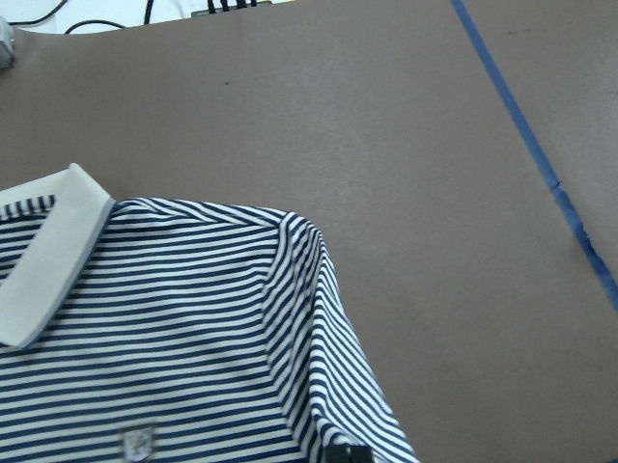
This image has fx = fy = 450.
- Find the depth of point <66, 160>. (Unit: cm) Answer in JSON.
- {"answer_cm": 32.1}
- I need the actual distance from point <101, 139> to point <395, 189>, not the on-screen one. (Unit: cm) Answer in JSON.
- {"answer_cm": 21.8}
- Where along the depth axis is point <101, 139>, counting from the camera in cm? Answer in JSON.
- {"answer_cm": 32.9}
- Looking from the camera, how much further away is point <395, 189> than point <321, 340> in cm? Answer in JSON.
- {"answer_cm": 9.0}
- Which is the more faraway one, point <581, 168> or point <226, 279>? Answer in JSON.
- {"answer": "point <581, 168>"}
